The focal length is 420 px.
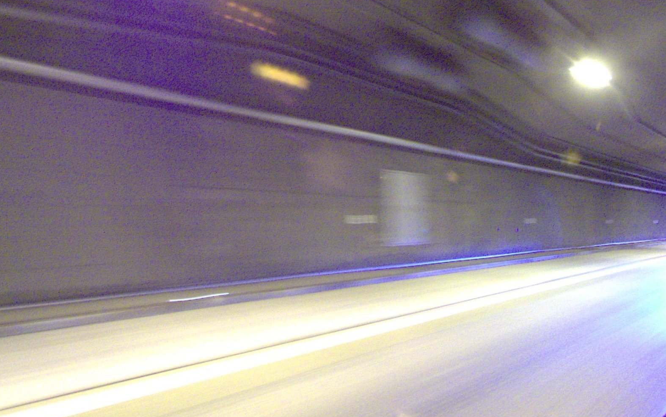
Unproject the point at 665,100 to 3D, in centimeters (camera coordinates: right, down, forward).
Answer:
(1025, -320, 1311)

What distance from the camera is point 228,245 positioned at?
27.6 feet

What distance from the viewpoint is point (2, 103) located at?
20.0ft

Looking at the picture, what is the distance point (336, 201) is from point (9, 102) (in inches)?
259

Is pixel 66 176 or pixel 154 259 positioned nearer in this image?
pixel 66 176

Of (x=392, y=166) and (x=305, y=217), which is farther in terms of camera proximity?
(x=392, y=166)

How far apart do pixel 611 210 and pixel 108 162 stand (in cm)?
2615

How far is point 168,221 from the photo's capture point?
7.62 m

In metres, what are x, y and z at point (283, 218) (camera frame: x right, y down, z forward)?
(-1.10, 0.21, 9.35)

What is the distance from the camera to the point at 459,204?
14056 millimetres

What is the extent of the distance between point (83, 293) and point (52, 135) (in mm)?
2430

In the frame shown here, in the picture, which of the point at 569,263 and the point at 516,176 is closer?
the point at 569,263

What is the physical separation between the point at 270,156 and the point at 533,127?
480 inches

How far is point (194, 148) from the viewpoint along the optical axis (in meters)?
8.02

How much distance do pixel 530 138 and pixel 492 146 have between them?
332cm

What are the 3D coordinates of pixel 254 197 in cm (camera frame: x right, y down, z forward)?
(-166, -22, 886)

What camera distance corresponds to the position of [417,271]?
35.7 ft

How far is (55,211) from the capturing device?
6.47 m

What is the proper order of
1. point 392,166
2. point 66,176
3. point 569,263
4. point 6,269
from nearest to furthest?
point 6,269 < point 66,176 < point 392,166 < point 569,263

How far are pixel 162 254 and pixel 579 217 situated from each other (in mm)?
20642

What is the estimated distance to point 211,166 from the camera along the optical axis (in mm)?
8256

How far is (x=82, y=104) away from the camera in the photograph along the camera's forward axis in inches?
268

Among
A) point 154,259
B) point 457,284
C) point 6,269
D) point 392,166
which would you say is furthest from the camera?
point 392,166
